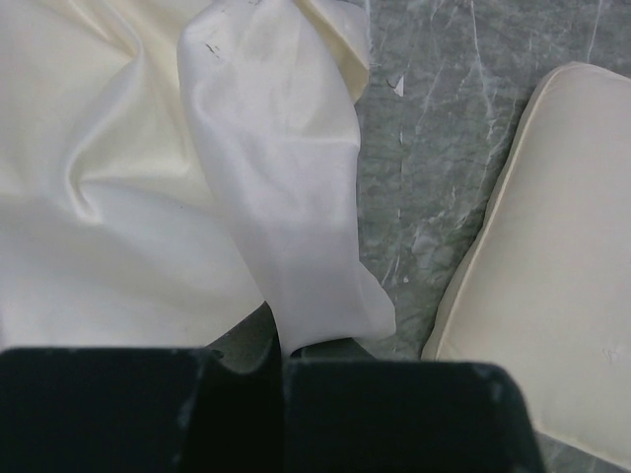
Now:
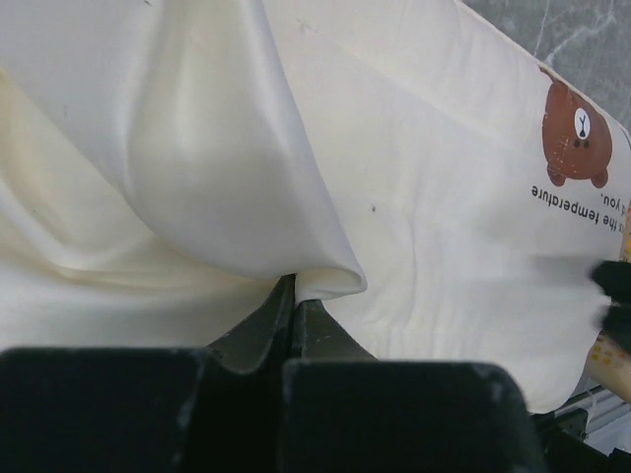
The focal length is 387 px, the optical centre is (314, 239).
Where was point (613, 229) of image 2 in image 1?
out of view
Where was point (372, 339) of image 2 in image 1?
hidden
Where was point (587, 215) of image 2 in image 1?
out of view
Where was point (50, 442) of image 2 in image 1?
on the gripper
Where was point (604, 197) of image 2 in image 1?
out of view
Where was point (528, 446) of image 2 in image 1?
on the gripper
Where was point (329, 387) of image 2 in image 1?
on the gripper
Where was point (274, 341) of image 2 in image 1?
on the gripper
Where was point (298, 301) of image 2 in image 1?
on the gripper
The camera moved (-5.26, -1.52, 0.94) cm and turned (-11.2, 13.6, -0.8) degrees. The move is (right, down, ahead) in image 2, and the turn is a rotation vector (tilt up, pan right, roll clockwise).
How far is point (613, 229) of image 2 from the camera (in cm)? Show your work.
Same point in image 1: out of view, so can't triangulate
Depth ≈ 33.5 cm
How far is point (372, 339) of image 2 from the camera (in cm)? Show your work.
Same point in image 1: hidden, so can't triangulate
Depth ≈ 21.9 cm
